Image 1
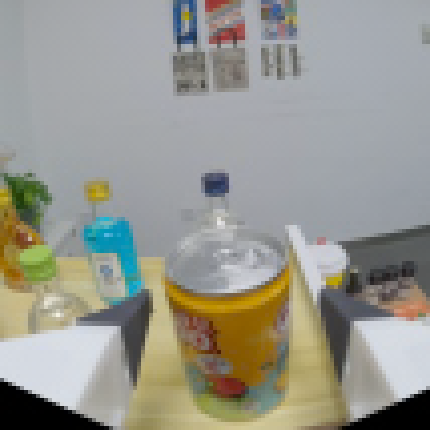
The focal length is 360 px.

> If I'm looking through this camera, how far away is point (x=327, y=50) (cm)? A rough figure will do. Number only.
171
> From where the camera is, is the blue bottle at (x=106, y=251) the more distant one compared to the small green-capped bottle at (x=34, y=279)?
Yes.
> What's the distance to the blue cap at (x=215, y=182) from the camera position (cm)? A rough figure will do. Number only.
24
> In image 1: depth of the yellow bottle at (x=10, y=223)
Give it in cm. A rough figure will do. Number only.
26
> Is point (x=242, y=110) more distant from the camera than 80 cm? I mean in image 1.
Yes.
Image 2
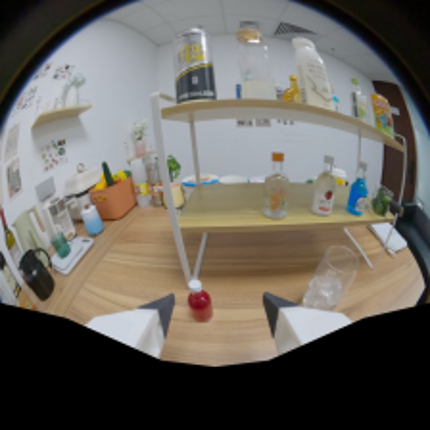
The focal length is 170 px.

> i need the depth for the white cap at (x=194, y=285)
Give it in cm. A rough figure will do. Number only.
22
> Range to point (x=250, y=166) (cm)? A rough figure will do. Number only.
195
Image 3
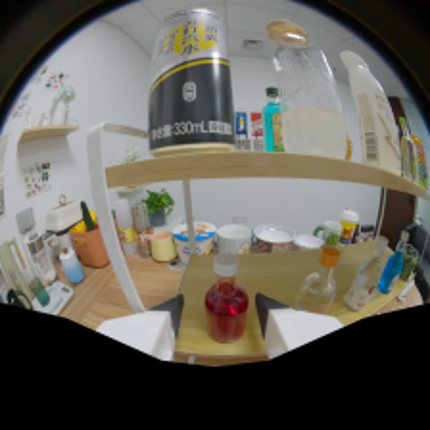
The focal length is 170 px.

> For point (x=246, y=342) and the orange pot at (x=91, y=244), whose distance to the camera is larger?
orange pot at (x=91, y=244)
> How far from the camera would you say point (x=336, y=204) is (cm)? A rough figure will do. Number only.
185
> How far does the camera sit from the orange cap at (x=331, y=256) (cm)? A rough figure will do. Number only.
11
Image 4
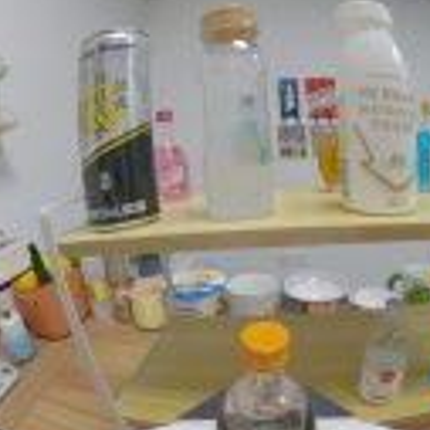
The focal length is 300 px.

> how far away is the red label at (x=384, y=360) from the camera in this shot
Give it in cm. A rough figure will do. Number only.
18
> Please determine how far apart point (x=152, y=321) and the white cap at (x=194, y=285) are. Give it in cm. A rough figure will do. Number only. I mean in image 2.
14
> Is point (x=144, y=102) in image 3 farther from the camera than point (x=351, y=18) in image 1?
No.
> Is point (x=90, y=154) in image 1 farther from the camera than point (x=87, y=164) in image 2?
Yes.
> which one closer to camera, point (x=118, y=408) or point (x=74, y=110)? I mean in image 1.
point (x=118, y=408)
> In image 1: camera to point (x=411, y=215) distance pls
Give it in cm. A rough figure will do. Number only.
213
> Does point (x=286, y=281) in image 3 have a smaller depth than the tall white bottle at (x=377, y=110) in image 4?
No.
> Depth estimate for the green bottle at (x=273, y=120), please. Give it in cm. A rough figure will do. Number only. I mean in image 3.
17
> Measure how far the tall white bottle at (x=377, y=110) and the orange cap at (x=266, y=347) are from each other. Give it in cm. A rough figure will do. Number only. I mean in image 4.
14
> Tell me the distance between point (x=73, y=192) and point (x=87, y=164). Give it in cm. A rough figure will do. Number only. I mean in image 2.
35
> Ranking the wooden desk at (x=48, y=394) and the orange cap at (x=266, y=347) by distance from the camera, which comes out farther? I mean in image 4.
wooden desk
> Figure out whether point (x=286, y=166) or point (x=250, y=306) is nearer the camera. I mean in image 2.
point (x=250, y=306)
